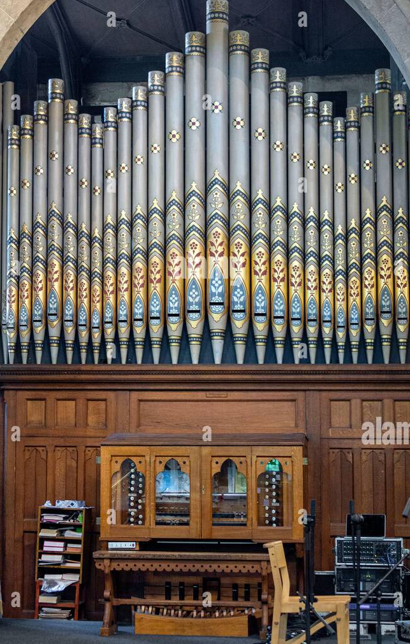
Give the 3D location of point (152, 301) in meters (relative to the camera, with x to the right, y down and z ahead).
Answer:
(-0.53, -0.20, 11.27)

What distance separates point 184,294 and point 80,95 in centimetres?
435

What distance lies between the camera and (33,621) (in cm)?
1075

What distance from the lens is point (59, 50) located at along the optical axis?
45.4 ft

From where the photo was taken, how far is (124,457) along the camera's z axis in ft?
35.5

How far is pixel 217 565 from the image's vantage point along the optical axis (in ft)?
33.2

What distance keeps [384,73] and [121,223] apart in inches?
125

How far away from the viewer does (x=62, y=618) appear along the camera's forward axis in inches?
442

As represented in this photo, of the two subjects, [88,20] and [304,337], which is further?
[88,20]

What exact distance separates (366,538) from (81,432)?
10.4 feet

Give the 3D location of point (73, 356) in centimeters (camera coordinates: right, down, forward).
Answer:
(-139, 36, 1169)

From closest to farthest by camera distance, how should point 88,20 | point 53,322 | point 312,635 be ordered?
1. point 312,635
2. point 53,322
3. point 88,20

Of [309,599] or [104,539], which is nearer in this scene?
[309,599]

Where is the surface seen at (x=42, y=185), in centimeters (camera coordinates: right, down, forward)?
(-173, -145, 1181)

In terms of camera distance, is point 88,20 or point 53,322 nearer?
point 53,322

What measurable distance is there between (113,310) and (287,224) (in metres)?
1.98

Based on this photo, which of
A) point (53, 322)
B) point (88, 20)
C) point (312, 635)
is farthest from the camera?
point (88, 20)

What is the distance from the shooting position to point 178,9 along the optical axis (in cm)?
1353

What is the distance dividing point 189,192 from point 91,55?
13.1 feet

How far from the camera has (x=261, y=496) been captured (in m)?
10.6

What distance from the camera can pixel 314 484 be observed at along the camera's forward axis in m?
11.3

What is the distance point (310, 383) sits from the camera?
1129 cm

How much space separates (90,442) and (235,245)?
8.39 feet
